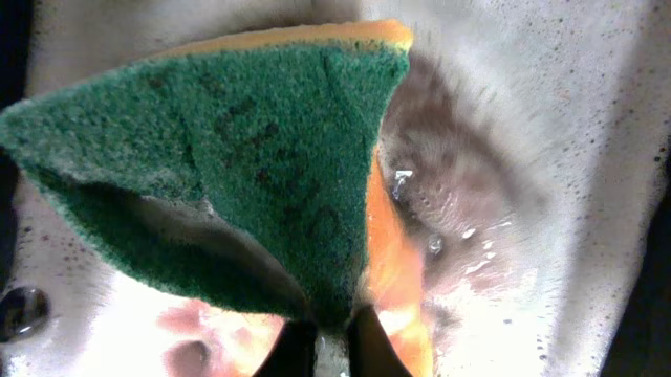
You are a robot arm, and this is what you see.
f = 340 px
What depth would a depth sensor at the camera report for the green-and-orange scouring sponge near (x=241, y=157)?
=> approximately 81 millimetres
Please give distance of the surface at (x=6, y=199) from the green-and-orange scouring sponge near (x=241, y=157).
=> approximately 60 millimetres
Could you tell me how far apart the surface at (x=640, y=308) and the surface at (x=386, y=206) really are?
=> approximately 97 millimetres
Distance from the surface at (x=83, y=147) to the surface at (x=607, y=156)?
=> approximately 145 millimetres
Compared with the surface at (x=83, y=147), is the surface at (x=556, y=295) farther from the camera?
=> yep
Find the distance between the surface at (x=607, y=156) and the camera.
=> approximately 104 millimetres
